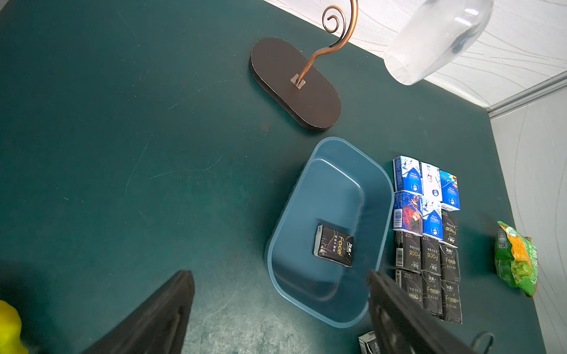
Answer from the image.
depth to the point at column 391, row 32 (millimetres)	469
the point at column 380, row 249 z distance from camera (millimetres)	310
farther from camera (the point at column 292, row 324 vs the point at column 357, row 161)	point at column 357, row 161
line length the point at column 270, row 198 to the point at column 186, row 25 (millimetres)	340
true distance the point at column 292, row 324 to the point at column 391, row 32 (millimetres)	603
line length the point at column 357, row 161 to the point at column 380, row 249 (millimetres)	143
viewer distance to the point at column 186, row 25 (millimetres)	371
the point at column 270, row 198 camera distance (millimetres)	335
